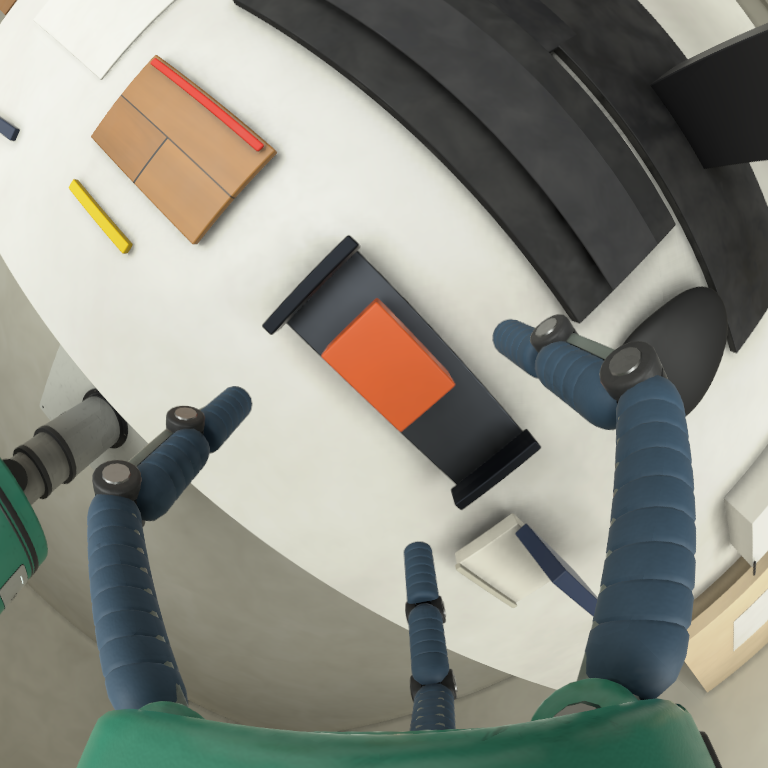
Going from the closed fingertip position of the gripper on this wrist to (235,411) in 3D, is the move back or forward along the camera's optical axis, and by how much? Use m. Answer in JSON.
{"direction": "back", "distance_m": 0.026}

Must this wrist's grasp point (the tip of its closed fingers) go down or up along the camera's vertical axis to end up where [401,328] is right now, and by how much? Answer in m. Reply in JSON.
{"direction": "up", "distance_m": 0.068}

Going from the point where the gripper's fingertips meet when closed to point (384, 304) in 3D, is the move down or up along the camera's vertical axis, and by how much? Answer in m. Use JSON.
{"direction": "up", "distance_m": 0.095}

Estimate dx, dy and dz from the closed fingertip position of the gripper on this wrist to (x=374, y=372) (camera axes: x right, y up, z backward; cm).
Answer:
(-0.9, 3.5, -11.1)

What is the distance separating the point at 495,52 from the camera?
21.8 cm

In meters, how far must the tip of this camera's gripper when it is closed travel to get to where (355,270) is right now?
0.181

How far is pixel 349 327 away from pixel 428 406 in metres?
0.088

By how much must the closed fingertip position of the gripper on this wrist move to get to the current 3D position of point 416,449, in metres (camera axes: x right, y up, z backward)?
(0.034, -0.044, -0.220)

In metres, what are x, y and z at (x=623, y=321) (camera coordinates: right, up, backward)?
(0.266, 0.069, -0.337)

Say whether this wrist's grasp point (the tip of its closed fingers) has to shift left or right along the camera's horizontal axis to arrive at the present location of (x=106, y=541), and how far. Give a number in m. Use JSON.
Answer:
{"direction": "left", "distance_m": 0.064}

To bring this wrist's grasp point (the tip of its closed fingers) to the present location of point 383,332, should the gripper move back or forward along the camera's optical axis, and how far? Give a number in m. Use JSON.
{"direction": "forward", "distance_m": 0.101}

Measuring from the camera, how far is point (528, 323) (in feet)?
1.115

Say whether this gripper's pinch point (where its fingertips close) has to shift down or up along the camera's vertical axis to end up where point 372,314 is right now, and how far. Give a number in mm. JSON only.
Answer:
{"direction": "up", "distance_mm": 77}

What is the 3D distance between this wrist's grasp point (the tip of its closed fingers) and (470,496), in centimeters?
20.0

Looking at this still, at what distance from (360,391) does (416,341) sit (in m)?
0.058

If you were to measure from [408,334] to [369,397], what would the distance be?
0.058 metres

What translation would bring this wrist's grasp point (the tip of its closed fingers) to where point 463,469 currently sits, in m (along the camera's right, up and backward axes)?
(0.080, -0.062, -0.195)

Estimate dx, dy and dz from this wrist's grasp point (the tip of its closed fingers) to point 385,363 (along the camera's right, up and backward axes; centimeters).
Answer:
(0.0, 4.2, -10.9)

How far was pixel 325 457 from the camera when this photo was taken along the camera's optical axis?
0.389 meters

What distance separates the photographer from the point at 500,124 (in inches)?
9.63
